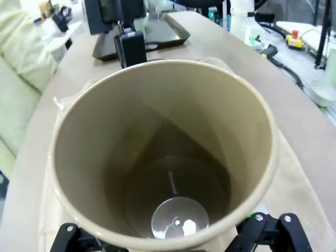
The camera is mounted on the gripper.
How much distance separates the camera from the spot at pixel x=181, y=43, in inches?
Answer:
19.7 in
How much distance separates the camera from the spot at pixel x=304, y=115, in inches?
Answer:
10.9 in
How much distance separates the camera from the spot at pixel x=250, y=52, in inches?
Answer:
17.8 in
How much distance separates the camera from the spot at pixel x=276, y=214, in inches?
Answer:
6.6 in
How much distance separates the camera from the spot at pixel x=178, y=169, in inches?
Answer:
6.4 in
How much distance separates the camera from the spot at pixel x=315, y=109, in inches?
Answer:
11.2 in
